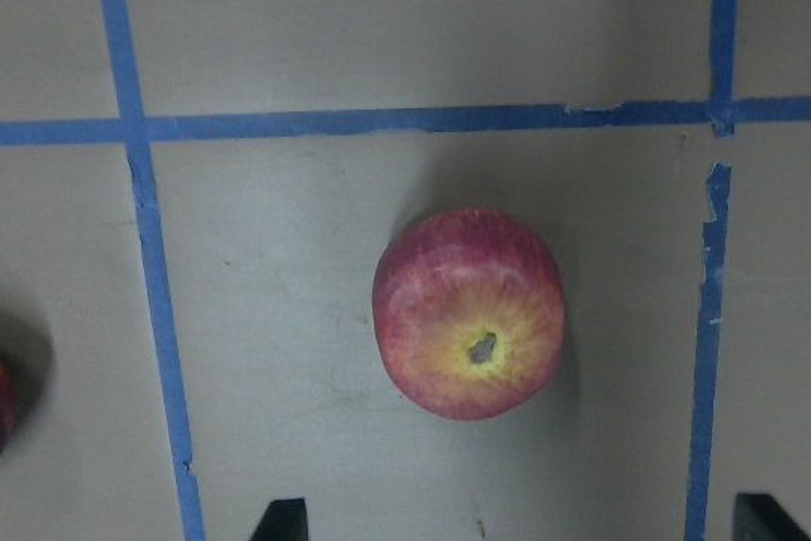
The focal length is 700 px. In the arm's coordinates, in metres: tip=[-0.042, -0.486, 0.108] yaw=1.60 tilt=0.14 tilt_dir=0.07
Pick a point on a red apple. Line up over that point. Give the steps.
Red apple: pixel (466, 295)
Going straight down, the gripper lands at: (497, 363)
Gap right in the image ≈ -0.010 m
Gap up in the image ≈ 0.026 m
Image right, in the arm's axes = (cos(yaw), sin(yaw)) = (cos(1.60), sin(1.60)) = (-0.029, 1.000)
Image up, in the arm's axes = (-sin(yaw), cos(yaw)) = (-1.000, -0.029)
Move = gap right × image right + gap up × image up = -0.010 × (-0.029, 1.000) + 0.026 × (-1.000, -0.029) = (-0.026, -0.011) m
Target = tip + move = (-0.042, -0.486) + (-0.026, -0.011) = (-0.068, -0.497) m
Length of the move = √((-0.026)² + (-0.011)²) = 0.028 m
Lined up before the move (within 0.02 m)? 0.028 ≥ 0.02, so no
